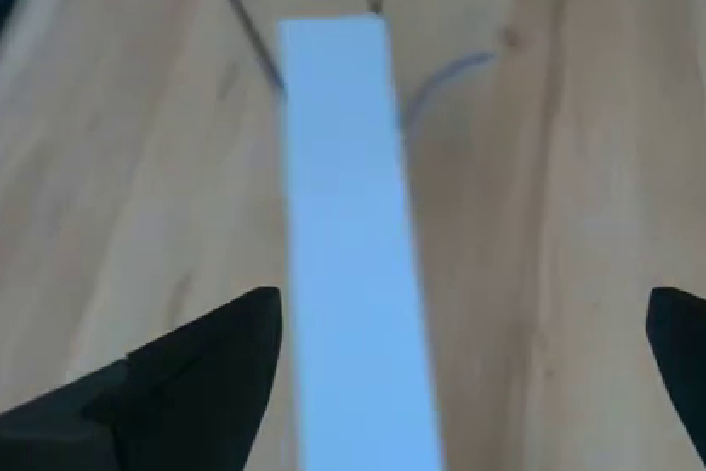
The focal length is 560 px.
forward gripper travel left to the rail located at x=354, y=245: 0.110m
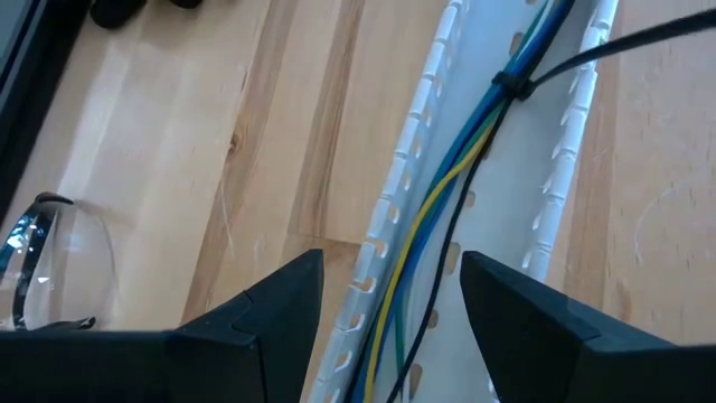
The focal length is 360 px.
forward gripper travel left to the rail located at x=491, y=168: 0.056m
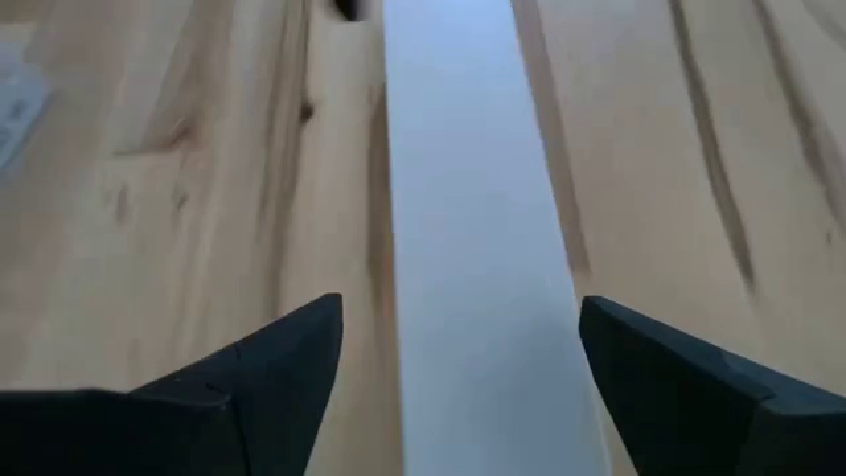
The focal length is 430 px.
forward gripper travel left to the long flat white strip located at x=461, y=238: 0.040m
